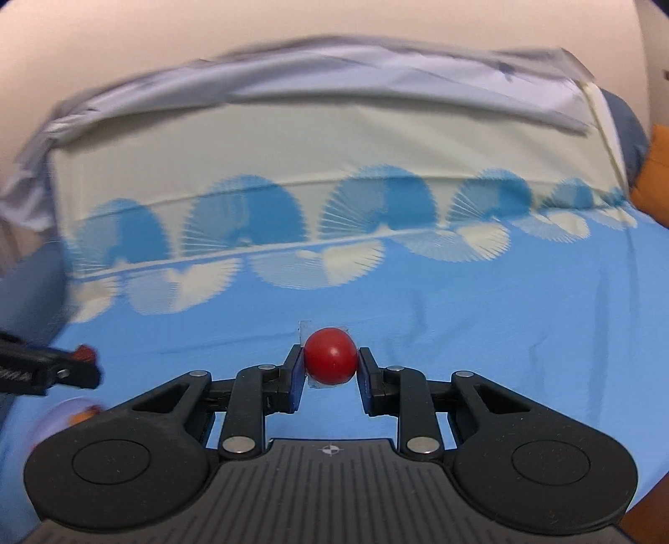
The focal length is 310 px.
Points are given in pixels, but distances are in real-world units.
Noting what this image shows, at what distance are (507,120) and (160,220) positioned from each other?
0.865 m

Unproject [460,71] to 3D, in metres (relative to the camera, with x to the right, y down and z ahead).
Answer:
(0.300, -0.493, 0.574)

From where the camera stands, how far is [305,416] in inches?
13.03

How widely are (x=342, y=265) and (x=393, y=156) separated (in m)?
0.268

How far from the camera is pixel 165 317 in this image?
523mm

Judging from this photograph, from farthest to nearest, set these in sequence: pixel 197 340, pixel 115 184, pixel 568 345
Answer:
pixel 115 184 → pixel 197 340 → pixel 568 345

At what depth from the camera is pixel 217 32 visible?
569 mm

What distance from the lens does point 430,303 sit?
0.478m

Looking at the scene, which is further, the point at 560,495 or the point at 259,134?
the point at 259,134

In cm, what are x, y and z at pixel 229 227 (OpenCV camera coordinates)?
(-22.2, -11.5, 64.0)

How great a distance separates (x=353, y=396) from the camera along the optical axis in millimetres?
349

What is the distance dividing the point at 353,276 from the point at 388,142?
1.013 feet

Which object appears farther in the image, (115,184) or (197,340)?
(115,184)

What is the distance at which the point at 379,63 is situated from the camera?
0.553 m

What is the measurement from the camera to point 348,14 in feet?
1.949

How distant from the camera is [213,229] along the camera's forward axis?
0.635 metres

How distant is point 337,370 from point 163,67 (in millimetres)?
870
